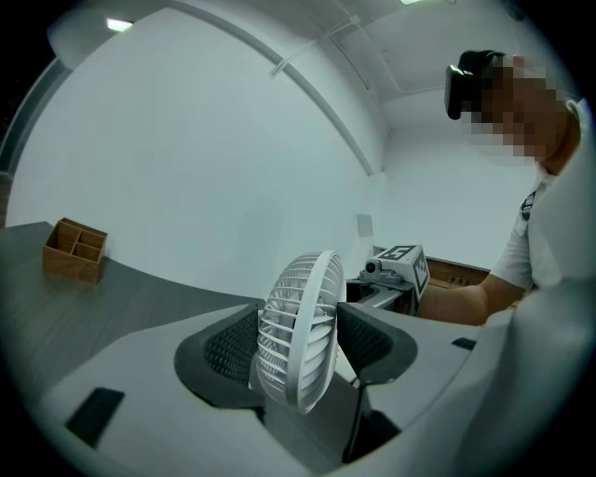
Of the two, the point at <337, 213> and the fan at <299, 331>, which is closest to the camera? The fan at <299, 331>
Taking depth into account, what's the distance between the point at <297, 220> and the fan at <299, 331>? ~803 millimeters
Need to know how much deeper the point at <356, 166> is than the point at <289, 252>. ~309 millimeters
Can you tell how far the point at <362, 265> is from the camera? ~1211 millimeters
